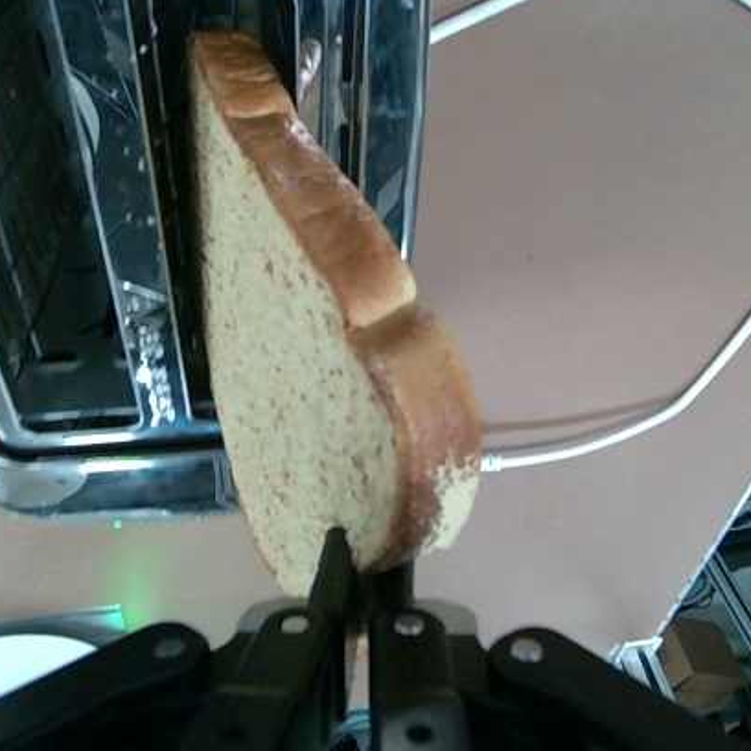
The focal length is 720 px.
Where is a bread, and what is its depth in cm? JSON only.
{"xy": [339, 381], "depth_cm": 12.9}
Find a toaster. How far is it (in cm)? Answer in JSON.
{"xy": [13, 6], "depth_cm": 22.3}
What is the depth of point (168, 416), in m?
0.231
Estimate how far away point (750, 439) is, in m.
0.620
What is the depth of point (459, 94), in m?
0.373
